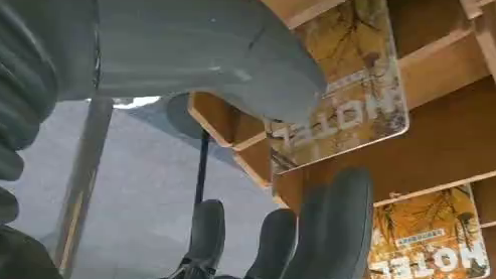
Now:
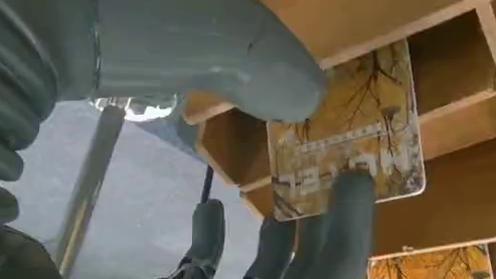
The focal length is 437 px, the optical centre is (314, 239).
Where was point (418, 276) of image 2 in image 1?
[407, 224]
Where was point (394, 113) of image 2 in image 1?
[375, 59]
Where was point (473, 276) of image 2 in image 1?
[458, 218]
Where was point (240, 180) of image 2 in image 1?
[233, 139]
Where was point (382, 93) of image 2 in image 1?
[363, 41]
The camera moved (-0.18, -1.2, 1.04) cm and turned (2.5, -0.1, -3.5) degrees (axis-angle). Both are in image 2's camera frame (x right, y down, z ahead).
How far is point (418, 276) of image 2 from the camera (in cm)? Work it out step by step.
Same point in image 1: (407, 224)
Lens distortion: small
With the camera's turn undone = (407, 224) rotated by (-2.5, 0.1, 3.5) degrees = (408, 249)
Parallax in y = 249 - 276 = -27 px
Pixels from centre = 249 - 239 = 10 px
Depth = (focal length · move down - pixels from centre · move ahead) / parallax = (437 · (-1.2) - 10 · 1.04) / (-27) = (-524.4 - 10.4) / (-27) = -534.8 / (-27) = 19.8 cm
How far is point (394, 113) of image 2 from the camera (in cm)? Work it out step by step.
Same point in image 1: (375, 59)
Lens distortion: small
With the camera's turn undone = (375, 59) rotated by (-2.5, 0.1, 3.5) degrees = (385, 85)
Parallax in y = 85 - 113 = -28 px
Pixels from centre = 85 - 239 = -154 px
Depth = (focal length · move down - pixels from centre · move ahead) / parallax = (437 · (-1.2) - (-154) · 1.04) / (-28) = (-524.4 - (-160.16)) / (-28) = -364.24 / (-28) = 13.0 cm
